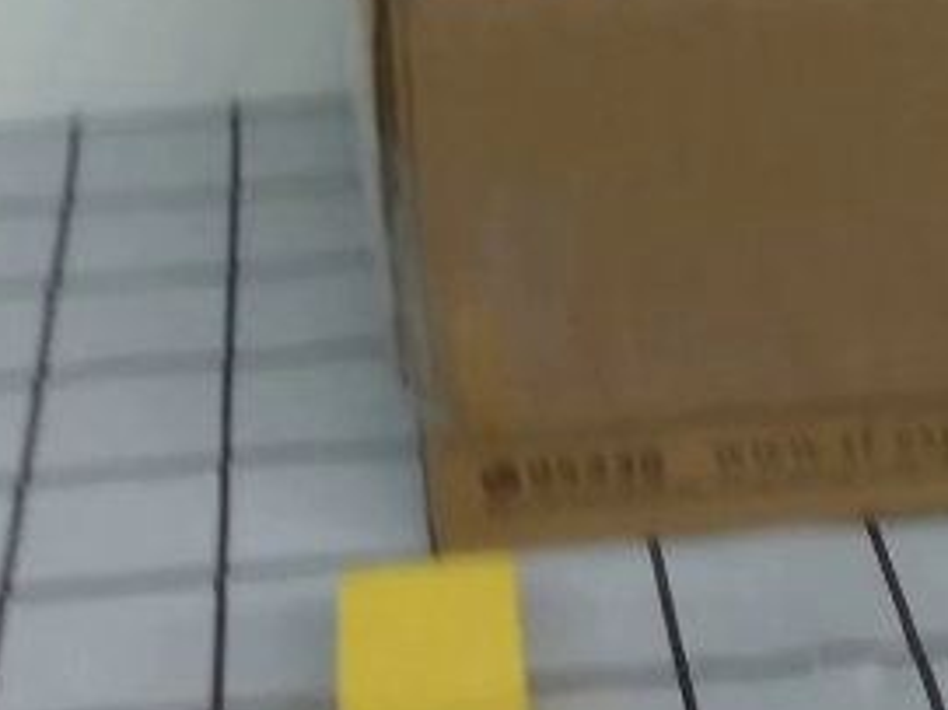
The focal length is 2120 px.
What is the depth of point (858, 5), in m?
0.398
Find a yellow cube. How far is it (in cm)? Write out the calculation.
Position in the image: (432, 655)
Endpoints: (342, 699), (527, 682)
Size in pixels = √((527 − 342)² + (699 − 682)²) = 186 px
Physical size ≈ 3.5 cm
Depth = focal length × physical size / size in pixels = 2120 × 3.5 / 186 = 39.9 cm
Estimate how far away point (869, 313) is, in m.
0.441
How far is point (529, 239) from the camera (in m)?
0.422
